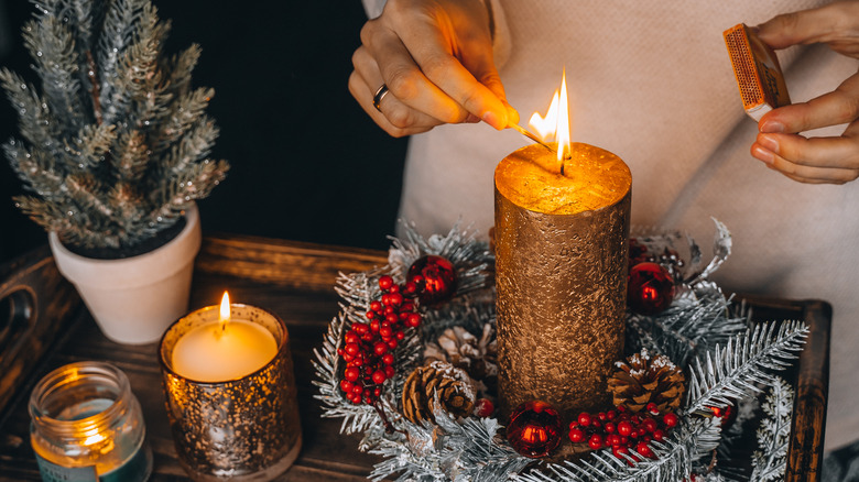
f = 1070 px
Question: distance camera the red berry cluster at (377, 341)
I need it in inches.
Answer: The red berry cluster at (377, 341) sits about 24.8in away.

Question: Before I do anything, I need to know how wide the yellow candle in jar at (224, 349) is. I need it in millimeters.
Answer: Approximately 61mm.

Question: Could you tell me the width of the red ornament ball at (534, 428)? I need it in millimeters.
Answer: About 30mm, judging by the image.

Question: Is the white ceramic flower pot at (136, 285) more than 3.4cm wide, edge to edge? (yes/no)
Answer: yes

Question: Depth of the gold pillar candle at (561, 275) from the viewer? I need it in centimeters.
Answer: 52.6cm from the camera.

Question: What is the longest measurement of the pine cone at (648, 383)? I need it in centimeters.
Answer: Roughly 4.2cm.

